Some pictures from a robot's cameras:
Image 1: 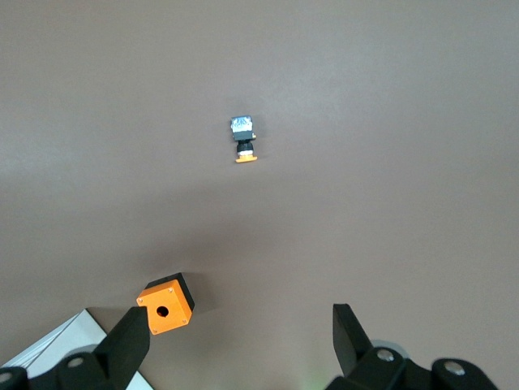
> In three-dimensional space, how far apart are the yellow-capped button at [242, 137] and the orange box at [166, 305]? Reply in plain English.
A straight line from the yellow-capped button at [242, 137] to the orange box at [166, 305] would be 33 cm long.
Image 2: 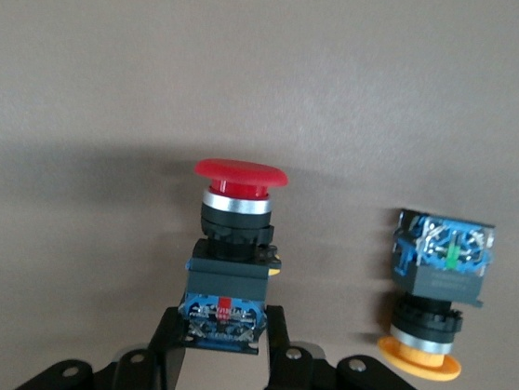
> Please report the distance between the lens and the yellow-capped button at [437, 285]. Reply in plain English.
Seen from the camera, the yellow-capped button at [437, 285] lies at a depth of 17 cm.
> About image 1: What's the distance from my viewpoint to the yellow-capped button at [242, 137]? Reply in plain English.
The yellow-capped button at [242, 137] is at a depth of 54 cm.
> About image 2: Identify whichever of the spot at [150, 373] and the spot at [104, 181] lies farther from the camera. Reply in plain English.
Of the pair the spot at [150, 373] and the spot at [104, 181], the one farther out is the spot at [104, 181].
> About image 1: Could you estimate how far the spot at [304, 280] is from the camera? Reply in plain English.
The spot at [304, 280] sits 62 cm from the camera.
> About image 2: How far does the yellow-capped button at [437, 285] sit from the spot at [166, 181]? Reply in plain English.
The distance separating the spot at [166, 181] and the yellow-capped button at [437, 285] is roughly 14 cm.
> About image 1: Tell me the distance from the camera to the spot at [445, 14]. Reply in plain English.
Measured from the camera, the spot at [445, 14] is 52 cm away.
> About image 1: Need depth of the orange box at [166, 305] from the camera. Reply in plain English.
The depth of the orange box at [166, 305] is 56 cm.
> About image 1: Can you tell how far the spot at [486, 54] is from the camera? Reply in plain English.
From the lens, the spot at [486, 54] is about 53 cm away.
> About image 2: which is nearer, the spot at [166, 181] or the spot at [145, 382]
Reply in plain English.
From the camera's viewpoint, the closer of the spot at [166, 181] and the spot at [145, 382] is the spot at [145, 382].
